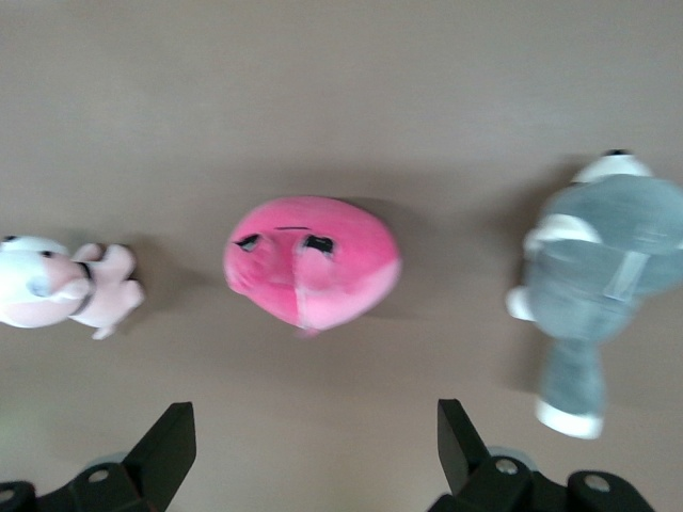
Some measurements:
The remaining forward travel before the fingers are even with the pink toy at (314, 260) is 18.6 cm.
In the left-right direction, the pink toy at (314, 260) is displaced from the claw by 1.2 cm left.
